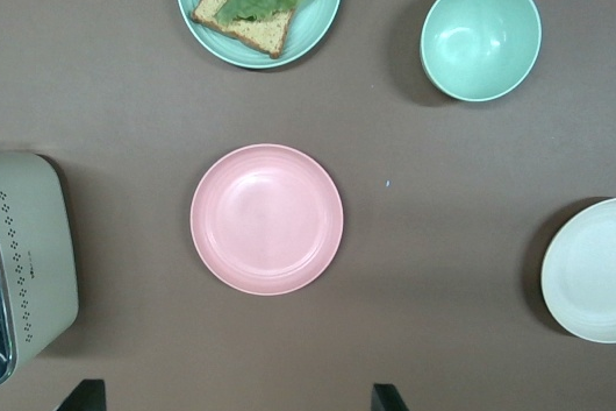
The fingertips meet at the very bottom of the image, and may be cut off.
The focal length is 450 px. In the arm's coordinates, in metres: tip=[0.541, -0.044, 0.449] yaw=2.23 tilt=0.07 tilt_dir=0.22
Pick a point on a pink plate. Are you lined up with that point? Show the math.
Pink plate: at (266, 219)
Going straight down, the gripper lands at: (270, 232)
Offset right in the image ≈ -0.004 m
Offset up in the image ≈ 0.017 m
Image right, in the arm's axes = (cos(yaw), sin(yaw)) = (cos(2.23), sin(2.23)) = (-0.612, 0.790)
Image up, in the arm's axes = (-sin(yaw), cos(yaw)) = (-0.790, -0.612)
Move = offset right * image right + offset up * image up = -0.004 * (-0.612, 0.790) + 0.017 * (-0.790, -0.612) = (-0.011, -0.014) m
New position = tip + move = (0.541, -0.044) + (-0.011, -0.014) = (0.530, -0.058) m
Distance to move = sqrt((-0.011)^2 + (-0.014)^2) = 0.018 m
Lined up (within 0.02 m)? 0.018 < 0.02, so yes
